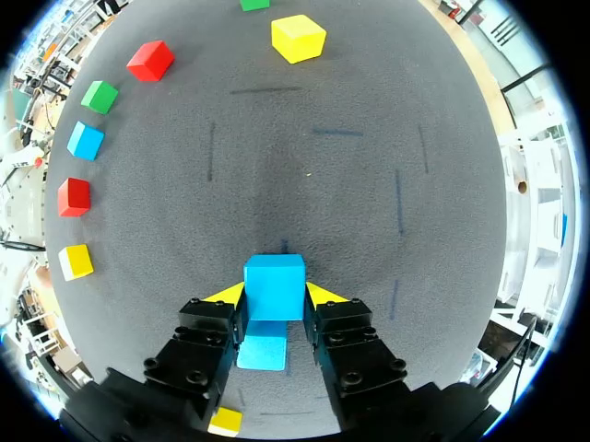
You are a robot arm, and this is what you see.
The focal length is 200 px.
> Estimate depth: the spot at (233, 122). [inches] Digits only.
4.8
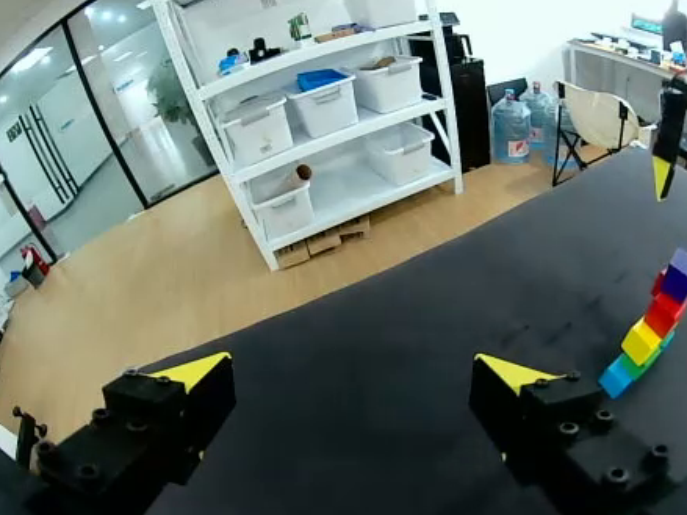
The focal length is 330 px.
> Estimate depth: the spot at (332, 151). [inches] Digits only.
74.1
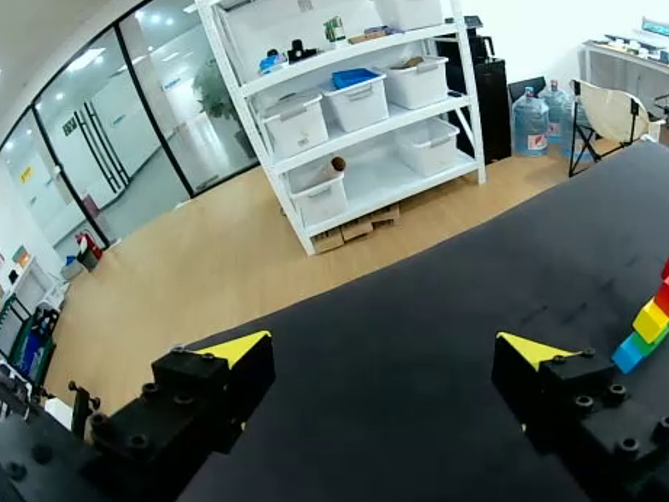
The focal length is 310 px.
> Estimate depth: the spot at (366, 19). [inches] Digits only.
53.9
